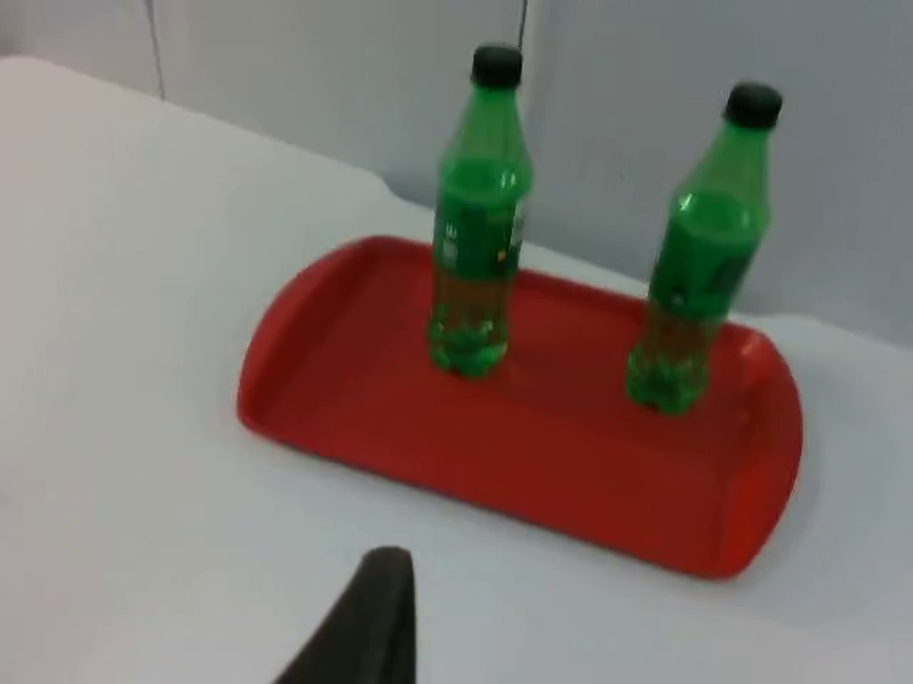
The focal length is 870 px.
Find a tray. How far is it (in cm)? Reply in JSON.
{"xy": [542, 443], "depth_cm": 60.5}
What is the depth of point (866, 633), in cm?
51.1
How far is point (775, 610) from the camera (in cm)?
51.8
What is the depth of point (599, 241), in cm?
79.7
